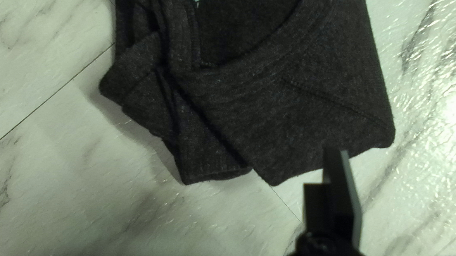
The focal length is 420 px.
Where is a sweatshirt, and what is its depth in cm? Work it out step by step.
Pixel: (334, 97)
Edges: (109, 67), (380, 67)
Apparent size = 380 - 109 = 271 px
Physical size ≈ 18.9 cm
Distance = focal length × physical size / apparent size = 420 × 18.9 / 271 = 29.3 cm
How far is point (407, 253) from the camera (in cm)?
35.2
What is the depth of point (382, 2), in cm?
35.2
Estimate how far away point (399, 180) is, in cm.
35.2
